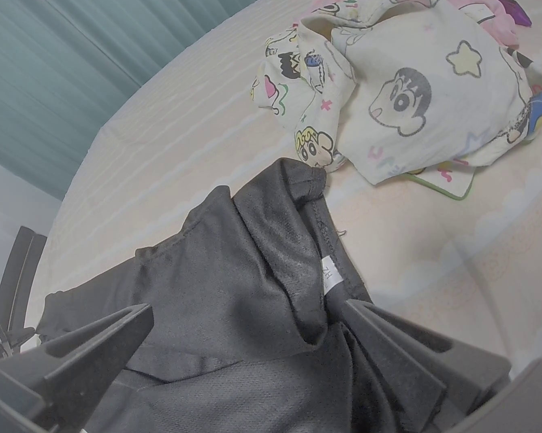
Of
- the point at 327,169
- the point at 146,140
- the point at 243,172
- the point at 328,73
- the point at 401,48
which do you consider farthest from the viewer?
the point at 146,140

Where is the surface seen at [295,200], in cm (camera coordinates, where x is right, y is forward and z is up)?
(1.6, 14.2, 1.1)

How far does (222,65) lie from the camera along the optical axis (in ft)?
1.298

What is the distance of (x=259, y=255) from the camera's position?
0.138 m

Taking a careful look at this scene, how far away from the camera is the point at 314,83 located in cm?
14.3

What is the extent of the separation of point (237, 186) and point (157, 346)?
0.526 feet

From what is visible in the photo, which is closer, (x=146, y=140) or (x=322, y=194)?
(x=322, y=194)

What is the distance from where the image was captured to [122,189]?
1.113ft

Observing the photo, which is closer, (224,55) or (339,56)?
(339,56)

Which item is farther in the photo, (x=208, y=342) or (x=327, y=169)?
(x=327, y=169)

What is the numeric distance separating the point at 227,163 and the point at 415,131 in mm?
181

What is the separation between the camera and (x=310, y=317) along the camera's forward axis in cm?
11.4

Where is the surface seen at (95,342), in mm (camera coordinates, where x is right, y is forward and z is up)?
(-54, 47, -41)

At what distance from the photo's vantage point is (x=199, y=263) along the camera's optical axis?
0.510 feet

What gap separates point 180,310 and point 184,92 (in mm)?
479

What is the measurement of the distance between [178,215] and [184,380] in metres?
0.165

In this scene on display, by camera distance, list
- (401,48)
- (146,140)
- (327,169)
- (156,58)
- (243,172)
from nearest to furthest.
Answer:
1. (401,48)
2. (327,169)
3. (243,172)
4. (146,140)
5. (156,58)

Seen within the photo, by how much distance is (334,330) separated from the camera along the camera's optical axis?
0.105 metres

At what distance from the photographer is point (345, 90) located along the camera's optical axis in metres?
0.125

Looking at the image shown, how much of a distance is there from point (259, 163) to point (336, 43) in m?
0.125

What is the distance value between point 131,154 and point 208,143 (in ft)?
0.876

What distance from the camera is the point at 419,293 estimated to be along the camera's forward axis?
105mm

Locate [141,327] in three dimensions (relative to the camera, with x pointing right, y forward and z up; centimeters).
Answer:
(-5.3, 7.3, -4.8)
